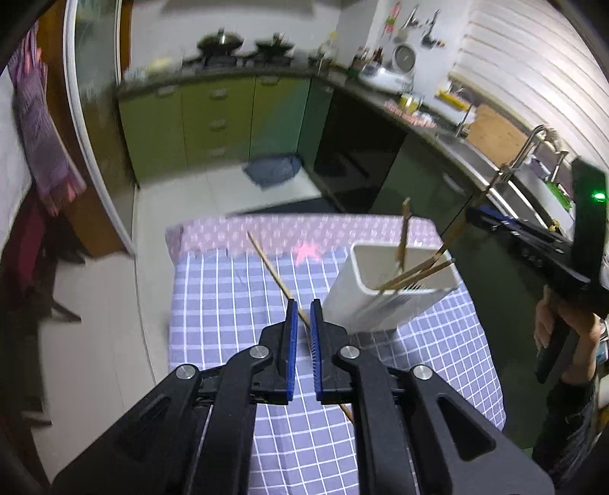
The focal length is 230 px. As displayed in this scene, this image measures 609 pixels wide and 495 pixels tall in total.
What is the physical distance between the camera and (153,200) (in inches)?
54.47

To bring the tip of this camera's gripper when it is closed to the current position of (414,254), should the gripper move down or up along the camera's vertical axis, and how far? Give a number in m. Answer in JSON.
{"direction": "up", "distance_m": 0.028}

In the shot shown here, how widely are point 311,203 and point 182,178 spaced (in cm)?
99.0

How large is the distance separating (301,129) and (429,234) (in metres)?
1.469

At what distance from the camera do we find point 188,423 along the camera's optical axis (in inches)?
1.93

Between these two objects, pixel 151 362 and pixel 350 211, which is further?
pixel 350 211

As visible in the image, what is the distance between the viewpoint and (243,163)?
1718mm

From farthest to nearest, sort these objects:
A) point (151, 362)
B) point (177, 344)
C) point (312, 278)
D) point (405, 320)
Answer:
point (151, 362) → point (312, 278) → point (405, 320) → point (177, 344)

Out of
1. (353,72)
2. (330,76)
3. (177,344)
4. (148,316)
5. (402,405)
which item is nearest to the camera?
(402,405)

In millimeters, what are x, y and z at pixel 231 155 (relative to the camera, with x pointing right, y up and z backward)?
(-523, 699, -1588)

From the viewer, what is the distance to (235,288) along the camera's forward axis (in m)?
0.362

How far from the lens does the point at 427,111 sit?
3.789ft

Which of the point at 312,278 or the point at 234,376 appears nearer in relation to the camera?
the point at 234,376

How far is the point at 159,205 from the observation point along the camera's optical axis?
1.366m

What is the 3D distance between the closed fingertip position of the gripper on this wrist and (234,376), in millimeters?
68

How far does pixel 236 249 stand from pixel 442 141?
3.162 feet

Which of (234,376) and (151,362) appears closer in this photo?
(234,376)

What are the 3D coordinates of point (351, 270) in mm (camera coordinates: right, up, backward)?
(50, -22, -234)

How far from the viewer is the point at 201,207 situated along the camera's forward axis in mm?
1420

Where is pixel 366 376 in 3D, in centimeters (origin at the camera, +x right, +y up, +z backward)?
(2.1, -4.1, -6.6)

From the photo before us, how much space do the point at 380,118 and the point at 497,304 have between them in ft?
3.217

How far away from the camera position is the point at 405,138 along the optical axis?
0.890 meters

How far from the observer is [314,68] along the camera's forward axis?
1352 millimetres

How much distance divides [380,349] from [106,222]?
1286 millimetres

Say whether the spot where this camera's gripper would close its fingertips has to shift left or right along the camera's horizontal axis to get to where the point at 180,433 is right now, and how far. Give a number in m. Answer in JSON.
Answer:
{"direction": "left", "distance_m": 0.032}

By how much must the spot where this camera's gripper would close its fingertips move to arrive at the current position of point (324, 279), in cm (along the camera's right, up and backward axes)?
(3.9, -1.7, -27.0)

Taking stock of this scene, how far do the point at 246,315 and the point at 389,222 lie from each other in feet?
1.242
